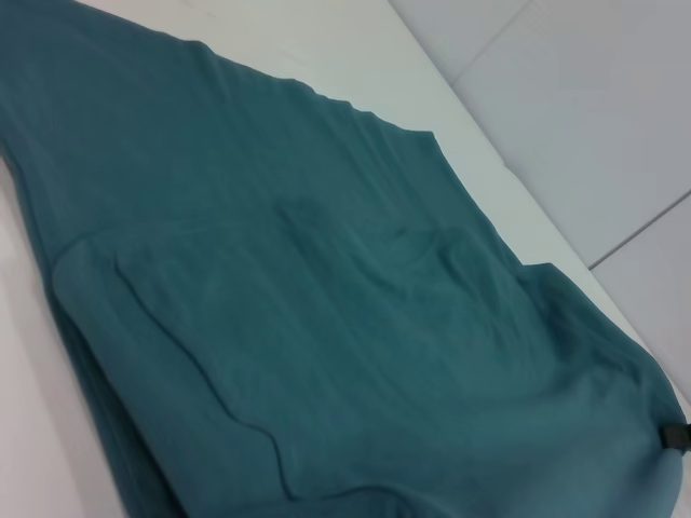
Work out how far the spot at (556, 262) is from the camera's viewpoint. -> The spot at (556, 262) lies at roughly 82.3 centimeters from the camera.
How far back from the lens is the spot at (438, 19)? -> The spot at (438, 19) lies at roughly 111.7 centimeters from the camera.
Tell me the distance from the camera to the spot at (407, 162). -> The spot at (407, 162) sits 60.5 centimeters from the camera.
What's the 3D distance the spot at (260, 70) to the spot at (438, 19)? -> Measured in 3D, the distance from the spot at (260, 70) to the spot at (438, 19) is 67.0 centimeters.
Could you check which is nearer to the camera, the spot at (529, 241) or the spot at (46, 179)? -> Comparing the spot at (529, 241) with the spot at (46, 179), the nearer to the camera is the spot at (46, 179).
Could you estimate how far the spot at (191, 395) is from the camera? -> The camera sees the spot at (191, 395) at a depth of 25.4 centimeters.
